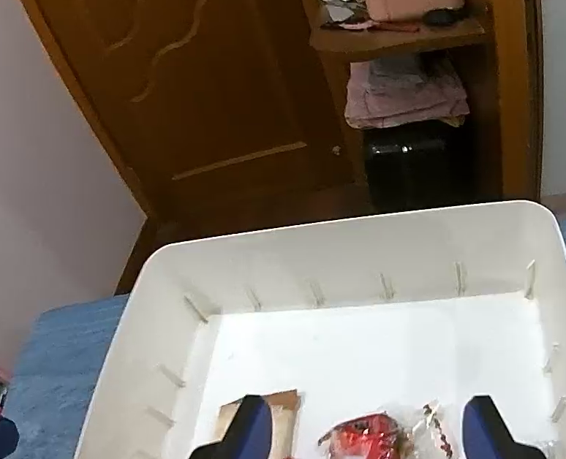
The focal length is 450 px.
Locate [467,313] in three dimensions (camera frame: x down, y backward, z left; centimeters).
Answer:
(6.3, -31.7, -14.1)

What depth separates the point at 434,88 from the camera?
958 millimetres

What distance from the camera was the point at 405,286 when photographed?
33.8 cm

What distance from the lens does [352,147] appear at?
1.46 metres

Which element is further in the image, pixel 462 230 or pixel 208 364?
pixel 208 364

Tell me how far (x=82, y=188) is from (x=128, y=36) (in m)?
0.52

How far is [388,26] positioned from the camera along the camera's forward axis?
0.73 meters

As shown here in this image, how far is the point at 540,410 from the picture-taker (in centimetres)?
24.1

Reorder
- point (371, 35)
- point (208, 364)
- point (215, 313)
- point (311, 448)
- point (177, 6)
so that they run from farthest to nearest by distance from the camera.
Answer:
point (177, 6) > point (371, 35) > point (215, 313) > point (208, 364) > point (311, 448)

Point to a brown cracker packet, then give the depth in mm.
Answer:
(285, 413), 304 mm

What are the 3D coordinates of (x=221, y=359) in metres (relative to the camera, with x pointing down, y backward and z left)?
(0.111, -0.374, 0.055)

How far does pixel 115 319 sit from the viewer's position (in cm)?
46.7

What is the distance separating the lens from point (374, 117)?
3.198ft

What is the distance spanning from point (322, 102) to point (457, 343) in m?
1.19

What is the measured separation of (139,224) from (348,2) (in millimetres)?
1186

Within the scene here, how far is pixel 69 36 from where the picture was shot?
1.28 meters

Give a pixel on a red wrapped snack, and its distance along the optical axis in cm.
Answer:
[367, 430], 24.8 cm

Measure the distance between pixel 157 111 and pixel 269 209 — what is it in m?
0.54
